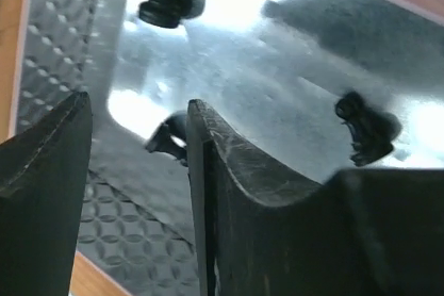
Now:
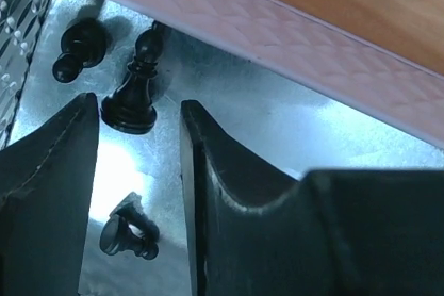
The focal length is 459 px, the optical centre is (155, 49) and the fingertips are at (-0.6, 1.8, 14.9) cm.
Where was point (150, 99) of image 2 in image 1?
[177, 0]
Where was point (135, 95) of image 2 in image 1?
out of view
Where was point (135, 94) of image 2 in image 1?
out of view
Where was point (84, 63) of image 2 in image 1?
out of view
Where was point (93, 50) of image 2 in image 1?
out of view
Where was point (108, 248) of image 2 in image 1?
[150, 147]
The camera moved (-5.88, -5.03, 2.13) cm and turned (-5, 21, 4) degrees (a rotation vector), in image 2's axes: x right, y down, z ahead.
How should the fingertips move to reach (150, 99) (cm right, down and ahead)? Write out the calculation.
Match in image 1: (177, 0)
Lens distortion: small
With the camera's turn undone = (177, 0) rotated by (5, -21, -4) degrees = (-3, -41)
Shift in x = -3 − 150 = -153 px
Pixels from centre = -3 − 155 = -158 px
Depth = (focal length × move right − pixels from centre × move ahead) / shift = (459 × (-5.88) − (-158) × 2.13) / (-153) = (-2698.92 − (-336.54)) / (-153) = -2362.38 / (-153) = 15.4 cm
Right of the camera = (x − centre x) × depth / focal length = (150 − 155) × 15.4 / 459 = -0.2 cm
Down from the camera = (y − centre y) × depth / focal length = (99 − 49) × 15.4 / 459 = 1.7 cm
From the fingertips = (right, down, depth) − fingertips = (-0.2, 1.7, 15.4) − (-0.6, 1.8, 14.9) = (0.4, -0.1, 0.5) cm
Between the fingers? yes
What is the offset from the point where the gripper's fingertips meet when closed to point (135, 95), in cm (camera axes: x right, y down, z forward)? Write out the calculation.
Match in image 1: out of view, so can't triangulate
Depth ≈ 15.2 cm
Right of the camera = (x − centre x) × depth / focal length = (135 − 155) × 15.2 / 459 = -0.7 cm
Down from the camera = (y − centre y) × depth / focal length = (95 − 49) × 15.2 / 459 = 1.5 cm
From the fingertips = (right, down, depth) − fingertips = (-0.7, 1.5, 15.2) − (-0.6, 1.8, 14.9) = (-0.1, -0.3, 0.3) cm
Between the fingers? yes
